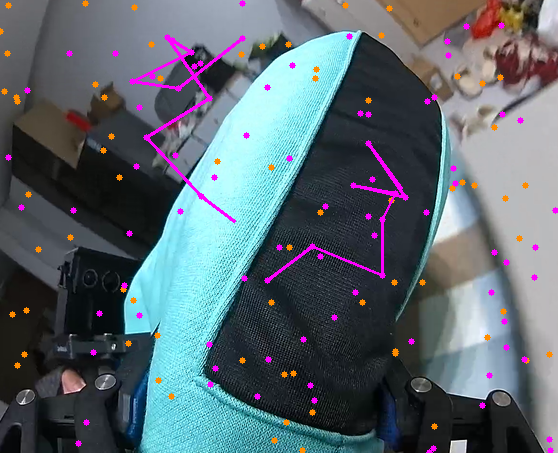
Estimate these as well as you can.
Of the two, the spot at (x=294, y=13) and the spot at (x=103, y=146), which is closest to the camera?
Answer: the spot at (x=294, y=13)
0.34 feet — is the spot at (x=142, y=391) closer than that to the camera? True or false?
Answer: true
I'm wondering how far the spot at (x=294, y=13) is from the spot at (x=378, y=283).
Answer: 6.4 feet
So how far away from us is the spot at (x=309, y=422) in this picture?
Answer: 0.2 feet
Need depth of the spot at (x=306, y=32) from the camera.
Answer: 5.1 feet
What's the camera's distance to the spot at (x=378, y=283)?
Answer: 0.3 feet
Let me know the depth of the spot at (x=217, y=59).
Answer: 4.8 feet
